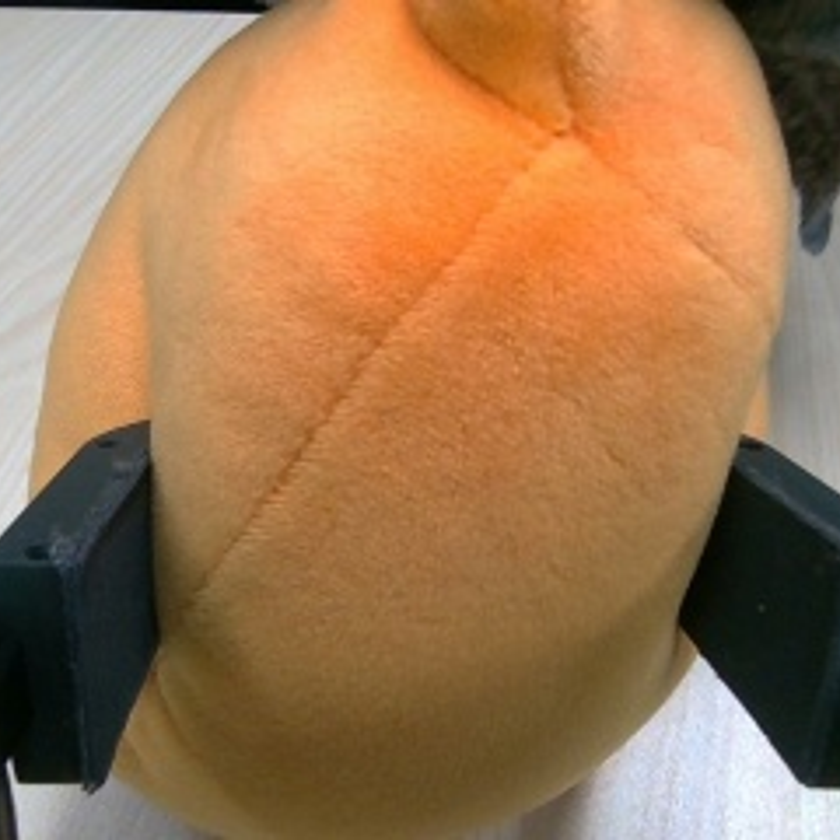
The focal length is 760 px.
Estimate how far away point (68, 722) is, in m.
0.067
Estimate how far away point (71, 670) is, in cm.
6.6
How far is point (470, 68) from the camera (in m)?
0.066
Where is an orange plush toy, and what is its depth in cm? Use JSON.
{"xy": [425, 299], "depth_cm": 6.6}
